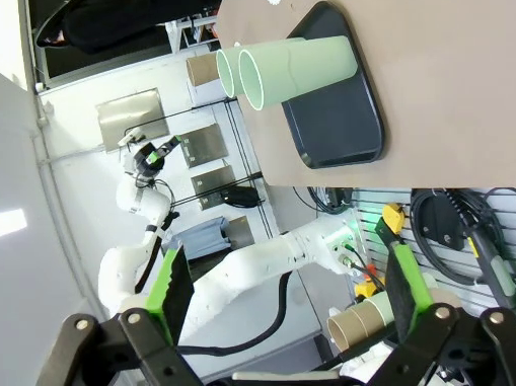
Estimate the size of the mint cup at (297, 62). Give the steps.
Physical span ≈ 16.7 cm
Endpoints: (242, 82), (348, 44)
Apparent span = √((348 − 242)² + (82 − 44)²) = 113 px
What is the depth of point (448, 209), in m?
0.63
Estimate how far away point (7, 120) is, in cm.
275.5
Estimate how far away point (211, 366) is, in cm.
398.6
